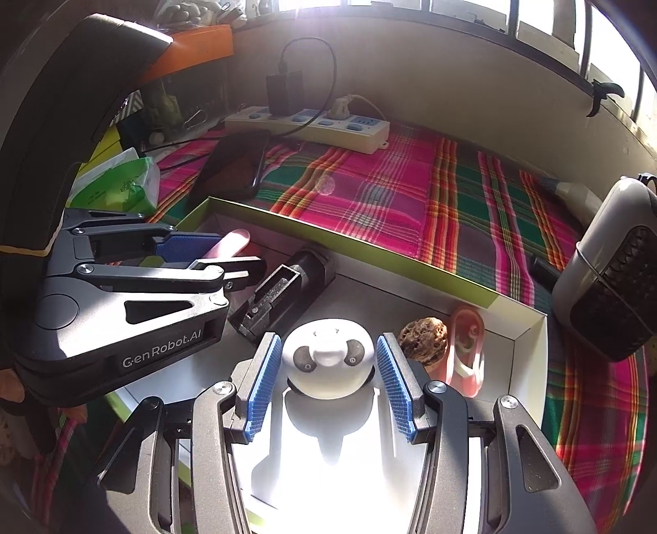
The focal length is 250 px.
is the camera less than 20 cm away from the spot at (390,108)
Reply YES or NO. NO
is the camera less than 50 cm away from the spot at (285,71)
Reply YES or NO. YES
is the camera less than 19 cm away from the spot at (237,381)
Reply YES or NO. YES
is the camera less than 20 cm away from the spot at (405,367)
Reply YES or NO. YES
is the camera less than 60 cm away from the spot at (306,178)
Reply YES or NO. YES
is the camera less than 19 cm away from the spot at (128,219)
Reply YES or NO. YES
